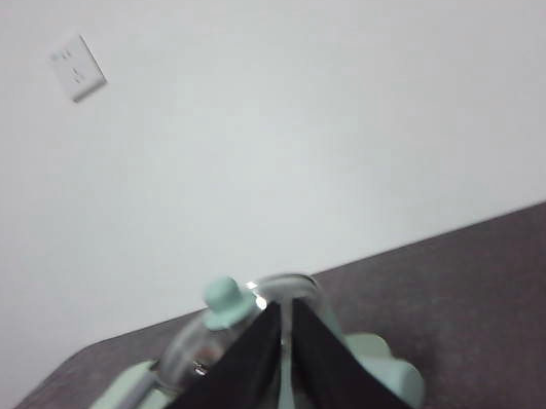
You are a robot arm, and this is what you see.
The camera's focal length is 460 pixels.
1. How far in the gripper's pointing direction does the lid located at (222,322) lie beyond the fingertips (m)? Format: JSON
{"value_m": 0.218}
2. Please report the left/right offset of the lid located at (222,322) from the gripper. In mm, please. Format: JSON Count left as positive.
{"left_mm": 51}
